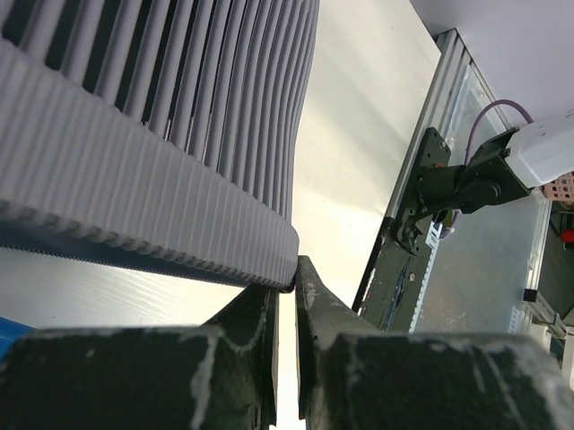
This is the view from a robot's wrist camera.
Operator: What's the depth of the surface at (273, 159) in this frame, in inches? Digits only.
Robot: 5
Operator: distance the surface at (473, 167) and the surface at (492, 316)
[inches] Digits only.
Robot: 16
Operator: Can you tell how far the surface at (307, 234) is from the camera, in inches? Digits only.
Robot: 15
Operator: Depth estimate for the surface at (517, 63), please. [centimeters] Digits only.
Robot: 63
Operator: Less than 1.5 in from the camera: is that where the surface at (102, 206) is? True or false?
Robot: false
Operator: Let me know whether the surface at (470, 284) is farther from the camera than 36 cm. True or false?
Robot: true
